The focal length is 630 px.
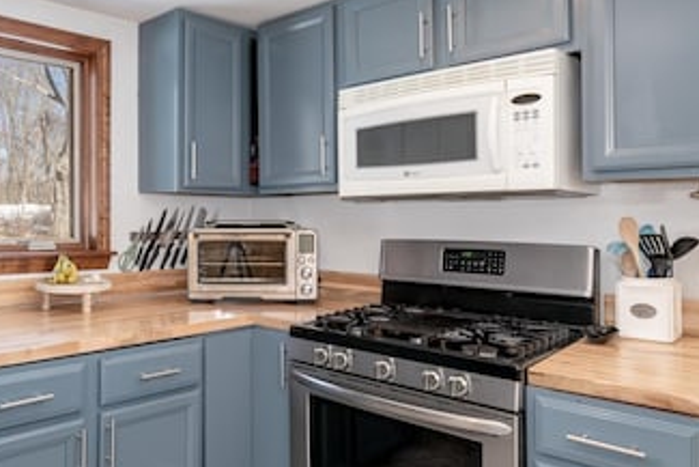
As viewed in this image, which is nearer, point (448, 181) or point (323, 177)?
point (448, 181)

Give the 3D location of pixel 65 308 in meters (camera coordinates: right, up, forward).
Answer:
(-1.15, -0.31, 2.39)

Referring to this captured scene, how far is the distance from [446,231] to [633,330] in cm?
83

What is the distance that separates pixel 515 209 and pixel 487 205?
0.11 metres

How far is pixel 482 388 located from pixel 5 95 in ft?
7.05

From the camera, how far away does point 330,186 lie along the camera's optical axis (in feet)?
8.86

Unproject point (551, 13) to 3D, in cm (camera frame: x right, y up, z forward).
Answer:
(61, 69, 217)

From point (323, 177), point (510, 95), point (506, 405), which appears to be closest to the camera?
point (506, 405)

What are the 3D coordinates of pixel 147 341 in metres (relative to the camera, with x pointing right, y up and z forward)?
(-0.67, -0.35, 1.99)

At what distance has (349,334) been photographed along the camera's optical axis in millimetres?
2061

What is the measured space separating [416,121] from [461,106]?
0.60 feet

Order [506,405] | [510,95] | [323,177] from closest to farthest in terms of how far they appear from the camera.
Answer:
[506,405], [510,95], [323,177]

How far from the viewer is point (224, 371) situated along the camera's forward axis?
2273mm

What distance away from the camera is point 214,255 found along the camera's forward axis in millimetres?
2659

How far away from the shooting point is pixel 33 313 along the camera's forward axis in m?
2.26

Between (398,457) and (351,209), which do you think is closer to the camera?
(398,457)

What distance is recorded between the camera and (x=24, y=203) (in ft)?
8.25

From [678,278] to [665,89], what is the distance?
2.10 feet

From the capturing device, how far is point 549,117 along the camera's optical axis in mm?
2119

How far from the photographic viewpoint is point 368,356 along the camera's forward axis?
6.58ft

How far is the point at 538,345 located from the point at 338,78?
133 cm

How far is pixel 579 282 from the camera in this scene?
2.27 meters

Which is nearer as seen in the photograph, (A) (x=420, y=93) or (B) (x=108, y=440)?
(B) (x=108, y=440)
